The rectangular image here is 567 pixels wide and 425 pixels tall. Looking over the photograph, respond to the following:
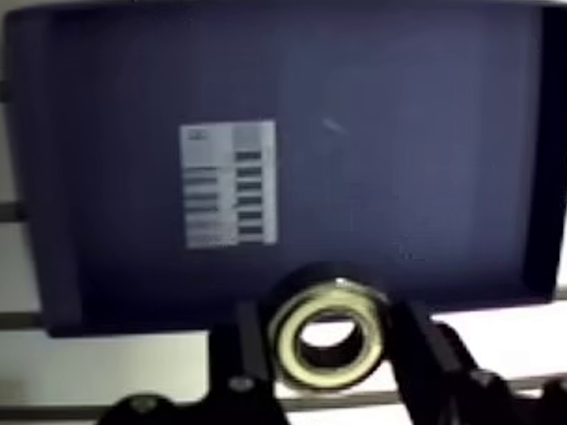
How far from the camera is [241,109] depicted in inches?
10.57

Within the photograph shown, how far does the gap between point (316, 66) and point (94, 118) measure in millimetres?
86

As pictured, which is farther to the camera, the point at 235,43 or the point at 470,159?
the point at 470,159

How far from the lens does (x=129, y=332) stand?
267mm

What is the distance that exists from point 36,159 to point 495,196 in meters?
0.184

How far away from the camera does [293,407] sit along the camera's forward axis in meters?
0.323

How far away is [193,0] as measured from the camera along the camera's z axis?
0.809 feet

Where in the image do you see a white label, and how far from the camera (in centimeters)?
(226, 183), 27.7 centimeters

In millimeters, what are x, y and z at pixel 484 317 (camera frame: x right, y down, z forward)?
(94, 48, 323)

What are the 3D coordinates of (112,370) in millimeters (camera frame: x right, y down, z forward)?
(-75, 70, 305)

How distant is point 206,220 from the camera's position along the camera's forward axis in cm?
28.0

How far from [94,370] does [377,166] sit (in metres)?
0.151

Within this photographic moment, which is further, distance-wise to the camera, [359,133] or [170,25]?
[359,133]

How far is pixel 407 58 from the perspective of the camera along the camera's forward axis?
271mm

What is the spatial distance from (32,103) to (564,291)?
0.828ft

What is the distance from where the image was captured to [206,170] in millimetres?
274

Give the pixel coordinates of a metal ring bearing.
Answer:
[327,332]

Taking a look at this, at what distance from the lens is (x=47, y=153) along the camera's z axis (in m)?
0.241

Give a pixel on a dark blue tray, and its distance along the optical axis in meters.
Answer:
(110, 127), 0.264 meters
